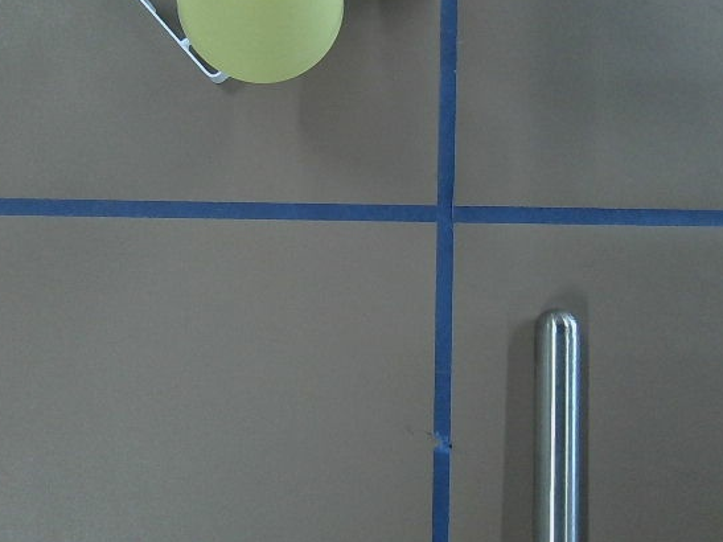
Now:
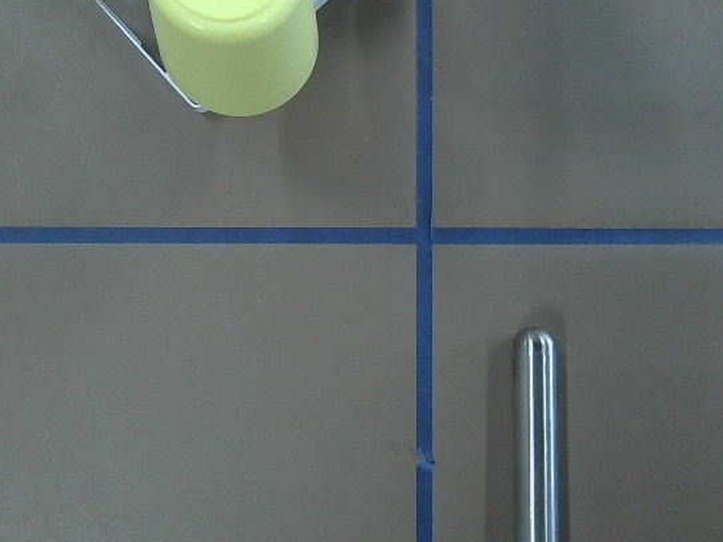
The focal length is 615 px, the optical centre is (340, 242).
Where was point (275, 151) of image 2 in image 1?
[293, 124]
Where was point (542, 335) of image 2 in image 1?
[565, 316]
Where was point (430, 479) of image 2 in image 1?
[447, 463]
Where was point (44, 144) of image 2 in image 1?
[54, 114]
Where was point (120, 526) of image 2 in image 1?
[130, 507]
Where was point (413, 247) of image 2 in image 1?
[433, 226]
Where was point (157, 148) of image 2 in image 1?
[172, 120]
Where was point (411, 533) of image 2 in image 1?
[427, 518]
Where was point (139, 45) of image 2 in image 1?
[153, 11]
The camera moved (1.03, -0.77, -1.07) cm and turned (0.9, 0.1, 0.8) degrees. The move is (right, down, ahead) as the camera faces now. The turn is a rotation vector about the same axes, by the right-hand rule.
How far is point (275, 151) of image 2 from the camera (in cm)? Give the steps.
Same point in image 1: (293, 124)
Lens distortion: small
With the camera's turn undone = (293, 124) rotated by (-0.9, -0.1, -0.8) degrees = (290, 135)
Parallax in y = 135 - 151 = -16 px
Pixels from centre = 135 - 242 = -107 px
Depth = (focal length * move down - pixels from centre * move ahead) / parallax = (615 * (-0.77) - (-107) * (-1.07)) / (-16) = (-473.55 - 114.49) / (-16) = -588.04 / (-16) = 36.8 cm
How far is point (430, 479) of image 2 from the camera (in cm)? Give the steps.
Same point in image 1: (447, 463)
Lens distortion: small
With the camera's turn undone = (447, 463) rotated by (-0.9, -0.1, -0.8) degrees = (450, 472)
Parallax in x = 450 - 430 = 20 px
Pixels from centre = 450 - 340 = 110 px
Depth = (focal length * move right - pixels from centre * move ahead) / parallax = (615 * 1.03 - 110 * (-1.07)) / 20 = (633.45 - (-117.7)) / 20 = 751.15 / 20 = 37.6 cm
